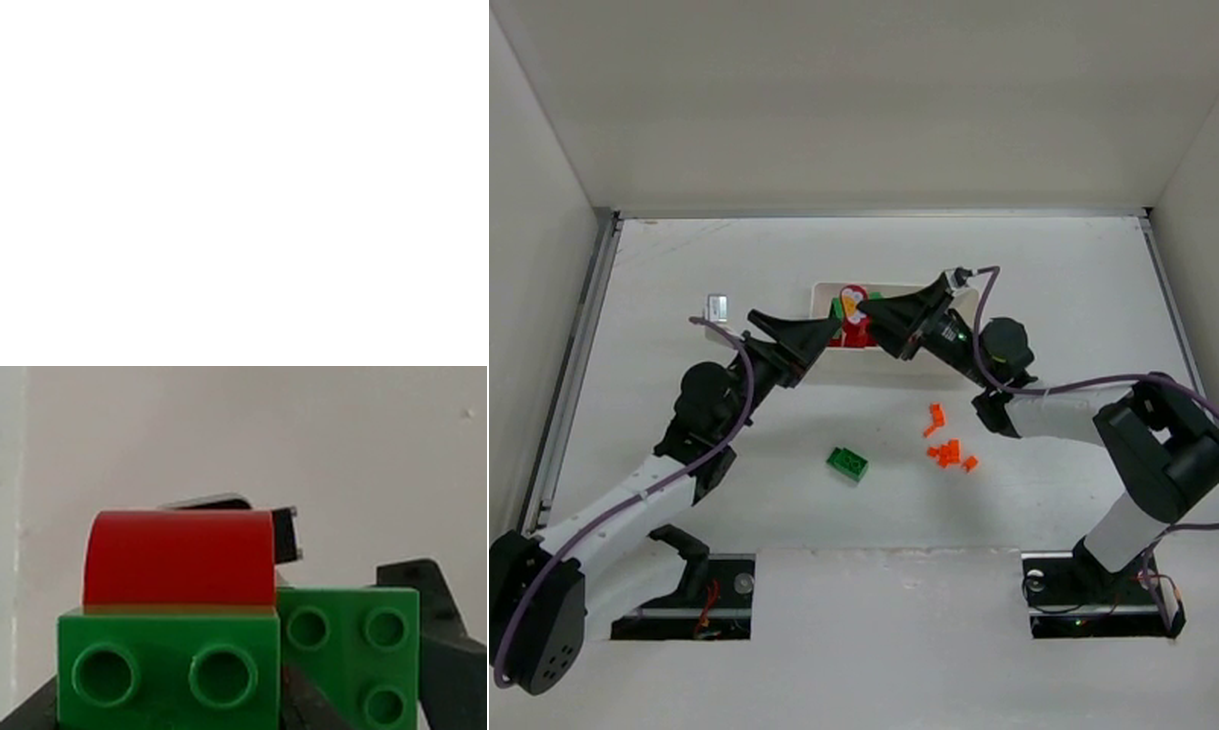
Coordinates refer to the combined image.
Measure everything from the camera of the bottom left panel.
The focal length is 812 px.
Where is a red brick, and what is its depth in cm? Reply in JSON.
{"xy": [176, 559], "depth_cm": 13.2}
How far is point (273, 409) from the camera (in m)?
0.694
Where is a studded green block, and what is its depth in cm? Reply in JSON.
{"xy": [168, 729], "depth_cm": 11.7}
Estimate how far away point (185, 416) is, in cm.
71.0
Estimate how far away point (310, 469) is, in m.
0.703
